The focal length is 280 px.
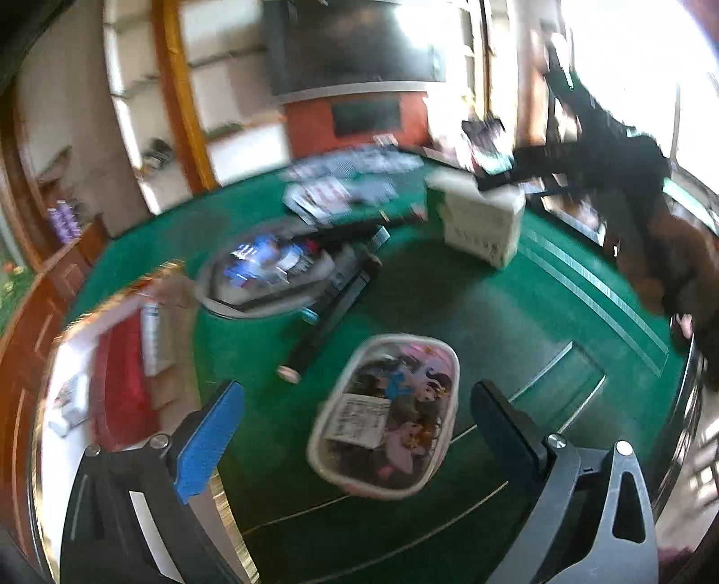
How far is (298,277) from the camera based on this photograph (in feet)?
0.891

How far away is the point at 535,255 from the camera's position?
0.266 m

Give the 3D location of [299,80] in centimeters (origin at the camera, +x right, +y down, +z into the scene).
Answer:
(-31.6, -119.0, 110.5)

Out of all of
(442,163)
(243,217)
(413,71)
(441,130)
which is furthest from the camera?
(441,130)

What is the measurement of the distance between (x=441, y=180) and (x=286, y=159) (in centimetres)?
152.0

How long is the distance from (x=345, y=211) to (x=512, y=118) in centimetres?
264.5

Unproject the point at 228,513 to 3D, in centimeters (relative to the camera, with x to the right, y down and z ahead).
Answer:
(-7.8, 12.6, 11.6)

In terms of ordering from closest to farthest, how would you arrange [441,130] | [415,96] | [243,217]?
1. [243,217]
2. [415,96]
3. [441,130]

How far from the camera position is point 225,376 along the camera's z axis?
0.193 m

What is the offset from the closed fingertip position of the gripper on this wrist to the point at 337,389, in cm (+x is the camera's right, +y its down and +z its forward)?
(-1.2, 1.6, 2.5)

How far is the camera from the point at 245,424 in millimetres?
163

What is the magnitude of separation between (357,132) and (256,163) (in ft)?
2.241

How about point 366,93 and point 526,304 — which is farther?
point 366,93

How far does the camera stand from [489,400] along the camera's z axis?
88mm

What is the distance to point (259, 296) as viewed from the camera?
257 millimetres

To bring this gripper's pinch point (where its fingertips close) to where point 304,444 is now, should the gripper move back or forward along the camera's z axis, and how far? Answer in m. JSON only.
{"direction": "forward", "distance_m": 0.022}

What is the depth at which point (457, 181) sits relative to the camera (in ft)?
0.826

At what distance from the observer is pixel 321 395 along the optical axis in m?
0.178

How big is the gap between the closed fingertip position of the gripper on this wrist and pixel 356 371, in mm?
34

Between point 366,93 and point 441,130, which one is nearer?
point 366,93

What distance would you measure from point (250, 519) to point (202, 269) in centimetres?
28.8

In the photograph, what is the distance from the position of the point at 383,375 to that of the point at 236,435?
10.8cm

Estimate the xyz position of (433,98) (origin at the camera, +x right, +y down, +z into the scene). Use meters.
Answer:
(0.567, -1.529, 1.598)

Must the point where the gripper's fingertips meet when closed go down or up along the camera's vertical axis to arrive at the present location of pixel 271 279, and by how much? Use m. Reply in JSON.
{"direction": "up", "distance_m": 0.059}

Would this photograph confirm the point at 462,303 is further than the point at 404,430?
Yes

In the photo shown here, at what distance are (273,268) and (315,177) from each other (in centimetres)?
29.7

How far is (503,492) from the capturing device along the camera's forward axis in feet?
0.375
